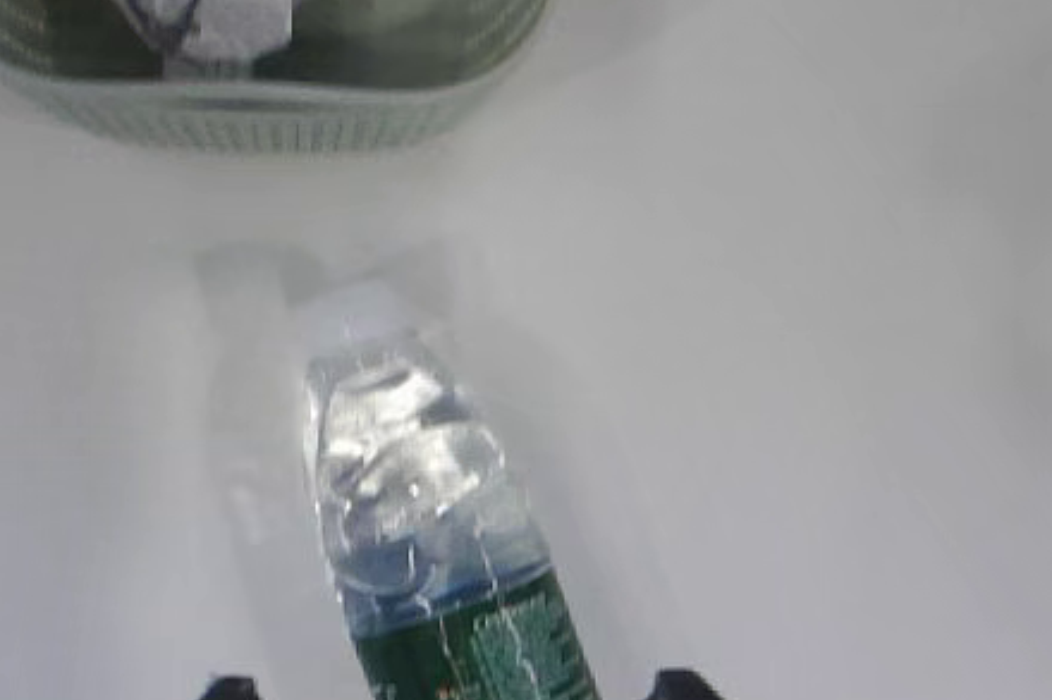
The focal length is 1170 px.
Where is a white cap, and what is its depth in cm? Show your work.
Pixel: (362, 314)
Edge pixels: (299, 332), (405, 301)
Span in pixels = √((405 - 299)² + (332 - 301)²) = 110 px
Real span ≈ 3.3 cm
Distance from the camera = focal length · real span / span in pixels = 1170 · 3.3 / 110 = 35.1 cm
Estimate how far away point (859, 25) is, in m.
0.384
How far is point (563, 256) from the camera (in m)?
0.371
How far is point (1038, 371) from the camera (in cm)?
38.7
